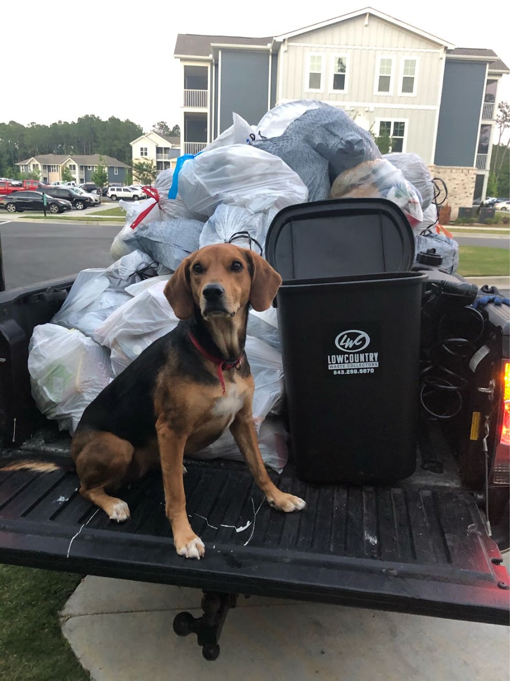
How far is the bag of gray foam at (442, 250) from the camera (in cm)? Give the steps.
Edges: (415, 253), (458, 253)
Actual span ≈ 30.2 cm
Apparent span = 458 - 415 = 43 px
Focal length ≈ 540 px
Distance = focal length · actual span / apparent span = 540 · 30.2 / 43 = 379.3 cm
